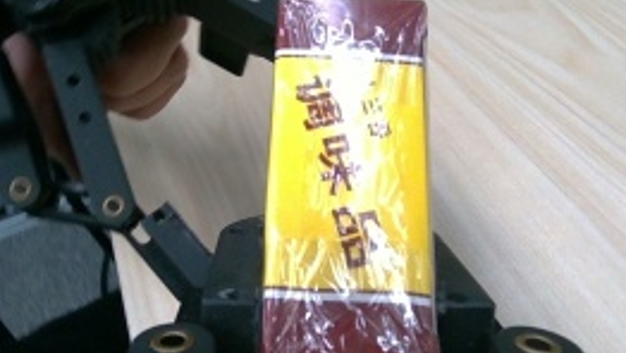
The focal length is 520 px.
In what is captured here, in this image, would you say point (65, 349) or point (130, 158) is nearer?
point (130, 158)

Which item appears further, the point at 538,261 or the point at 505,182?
the point at 505,182

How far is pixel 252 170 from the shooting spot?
25.9cm

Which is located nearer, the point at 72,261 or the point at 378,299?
the point at 378,299

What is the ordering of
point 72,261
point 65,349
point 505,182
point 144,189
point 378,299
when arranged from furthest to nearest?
point 72,261, point 65,349, point 144,189, point 505,182, point 378,299

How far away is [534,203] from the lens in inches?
8.69

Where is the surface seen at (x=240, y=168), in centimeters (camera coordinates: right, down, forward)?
(-3.7, -0.4, 26.2)

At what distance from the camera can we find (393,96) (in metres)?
0.083

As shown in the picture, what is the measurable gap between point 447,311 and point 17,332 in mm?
1100

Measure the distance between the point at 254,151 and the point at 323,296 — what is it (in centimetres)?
20.0

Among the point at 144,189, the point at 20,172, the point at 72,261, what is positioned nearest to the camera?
the point at 20,172

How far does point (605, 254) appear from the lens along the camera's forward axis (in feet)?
0.660

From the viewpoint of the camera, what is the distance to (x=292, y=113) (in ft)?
0.269

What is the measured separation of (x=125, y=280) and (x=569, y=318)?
18.1 cm

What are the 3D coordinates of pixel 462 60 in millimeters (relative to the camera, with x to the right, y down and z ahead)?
(77, -60, 285)

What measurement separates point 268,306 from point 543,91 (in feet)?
0.749

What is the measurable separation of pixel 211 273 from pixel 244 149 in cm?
18.9

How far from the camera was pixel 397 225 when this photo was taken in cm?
7.7

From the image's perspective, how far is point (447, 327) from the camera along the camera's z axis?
0.076 metres

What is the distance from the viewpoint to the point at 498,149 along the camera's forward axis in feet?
0.795

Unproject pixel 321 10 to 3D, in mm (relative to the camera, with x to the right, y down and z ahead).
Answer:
(1, -27, 88)

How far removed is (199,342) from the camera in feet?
0.228
